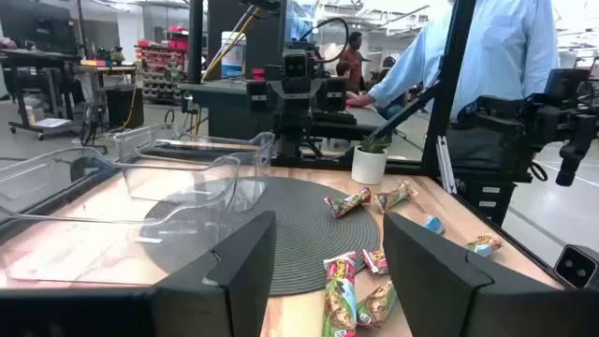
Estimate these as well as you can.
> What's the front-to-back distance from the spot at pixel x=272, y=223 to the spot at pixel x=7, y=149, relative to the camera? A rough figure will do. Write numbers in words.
two thousand seven hundred twenty millimetres
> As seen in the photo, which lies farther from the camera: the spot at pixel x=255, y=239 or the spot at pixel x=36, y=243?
the spot at pixel x=36, y=243
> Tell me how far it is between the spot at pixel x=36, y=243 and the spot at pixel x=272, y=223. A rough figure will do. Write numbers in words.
four hundred four millimetres
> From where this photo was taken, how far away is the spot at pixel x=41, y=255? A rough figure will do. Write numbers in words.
three hundred thirty-eight millimetres
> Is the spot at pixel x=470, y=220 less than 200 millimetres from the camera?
no
